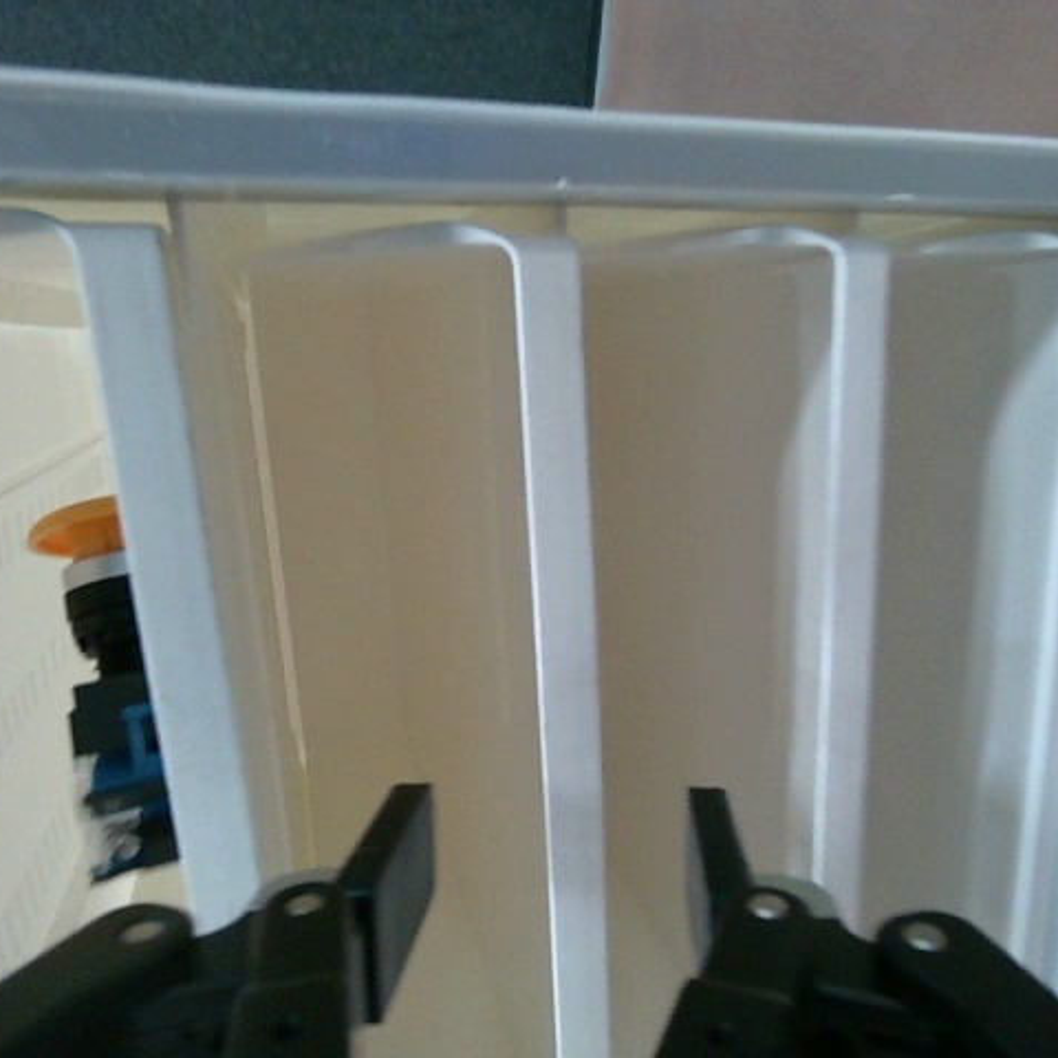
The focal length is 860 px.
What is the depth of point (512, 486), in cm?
16.4
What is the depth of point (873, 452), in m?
0.19
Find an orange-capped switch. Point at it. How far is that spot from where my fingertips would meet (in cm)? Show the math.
Where the fingertips would meet: at (555, 861), depth ≈ 16.4 cm
Orange-capped switch: at (84, 541), depth ≈ 18.4 cm
Forward = object depth - fingertip depth = 18.4 - 16.4 = 2.0 cm
Right of the fingertips ≈ -10.3 cm
Down from the fingertips ≈ -6.2 cm
Straight-line distance = √(forward² + right² + down²) = √(2.0² + (-10.3)² + (-6.2)²) = 12.2 cm
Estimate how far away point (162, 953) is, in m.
0.11
